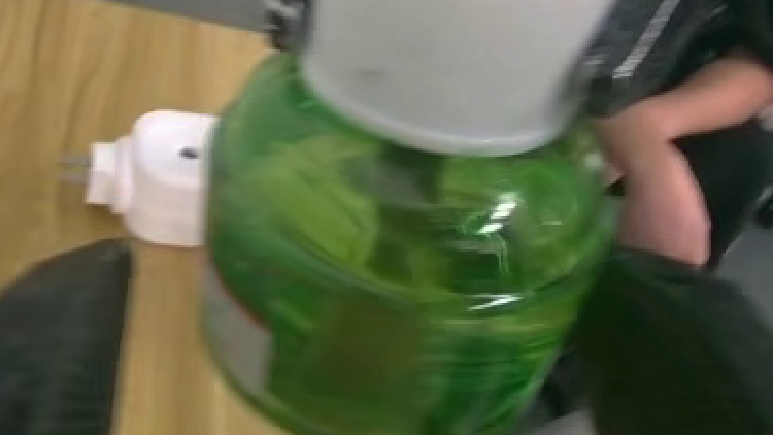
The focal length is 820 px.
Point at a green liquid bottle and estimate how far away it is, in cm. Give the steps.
Position in the image: (392, 297)
Endpoints: (209, 229), (574, 316)
Span in the image = √((574 - 209)² + (316 - 229)²) = 375 px
True span ≈ 3.9 cm
Distance = focal length × true span / span in the image = 820 × 3.9 / 375 = 8.5 cm
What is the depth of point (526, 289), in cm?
7.9
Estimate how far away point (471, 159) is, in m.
0.073
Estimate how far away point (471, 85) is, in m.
0.066
